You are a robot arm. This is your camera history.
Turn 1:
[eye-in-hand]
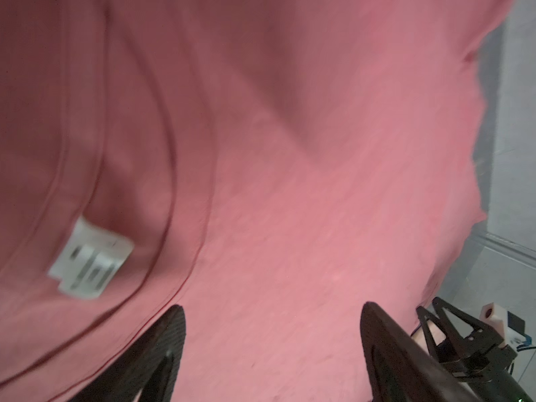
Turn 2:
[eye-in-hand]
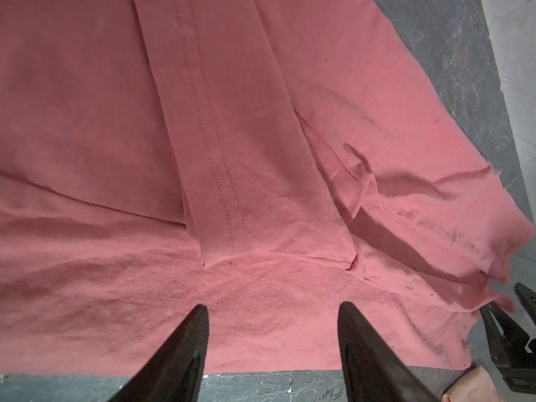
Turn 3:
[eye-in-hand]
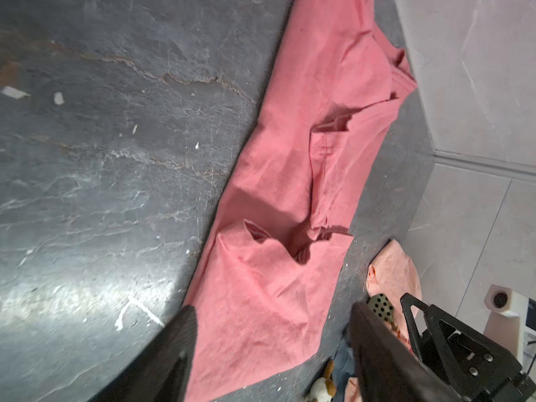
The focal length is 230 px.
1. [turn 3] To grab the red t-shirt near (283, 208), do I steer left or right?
right
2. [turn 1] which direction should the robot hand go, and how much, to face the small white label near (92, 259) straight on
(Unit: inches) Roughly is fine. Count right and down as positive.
[-3, -1]
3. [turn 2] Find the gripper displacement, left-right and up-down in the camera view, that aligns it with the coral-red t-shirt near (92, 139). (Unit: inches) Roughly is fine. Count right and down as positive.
[-3, -3]
